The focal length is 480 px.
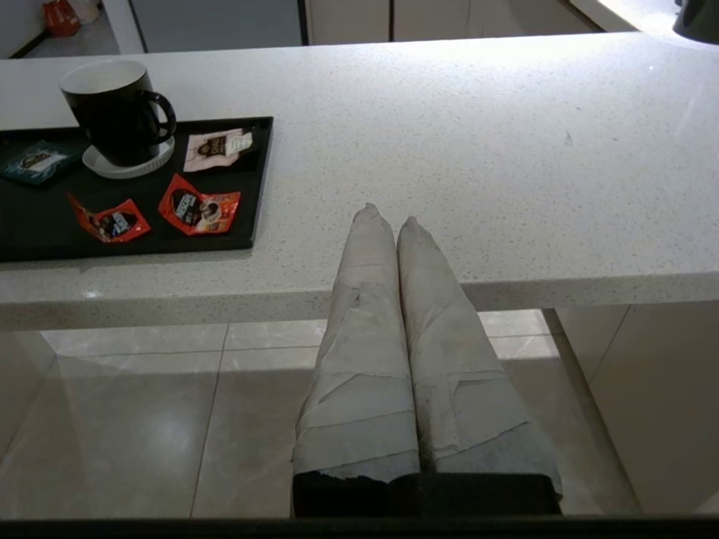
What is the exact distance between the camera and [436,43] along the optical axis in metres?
0.816

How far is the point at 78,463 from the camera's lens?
1257 millimetres

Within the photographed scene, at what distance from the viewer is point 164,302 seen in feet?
1.365

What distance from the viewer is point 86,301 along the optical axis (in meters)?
0.417

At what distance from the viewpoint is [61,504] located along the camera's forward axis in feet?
3.891

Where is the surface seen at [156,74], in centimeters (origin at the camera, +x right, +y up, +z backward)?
(-32.3, 31.0, -76.5)

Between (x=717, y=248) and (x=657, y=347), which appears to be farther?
(x=657, y=347)

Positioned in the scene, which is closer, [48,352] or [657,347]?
[657,347]

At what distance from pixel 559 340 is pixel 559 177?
3.698 ft

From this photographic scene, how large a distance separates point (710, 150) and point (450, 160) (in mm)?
290

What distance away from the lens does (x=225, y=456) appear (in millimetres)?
1262

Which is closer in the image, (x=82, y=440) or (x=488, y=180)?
(x=488, y=180)

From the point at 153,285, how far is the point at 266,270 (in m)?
0.099

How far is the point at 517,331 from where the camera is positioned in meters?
1.541

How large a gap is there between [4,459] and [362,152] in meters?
1.342

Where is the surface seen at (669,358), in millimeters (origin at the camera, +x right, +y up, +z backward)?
(612, -177, -959)

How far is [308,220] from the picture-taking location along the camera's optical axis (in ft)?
1.558

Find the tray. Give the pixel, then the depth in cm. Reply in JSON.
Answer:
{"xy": [259, 180], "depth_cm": 51.0}
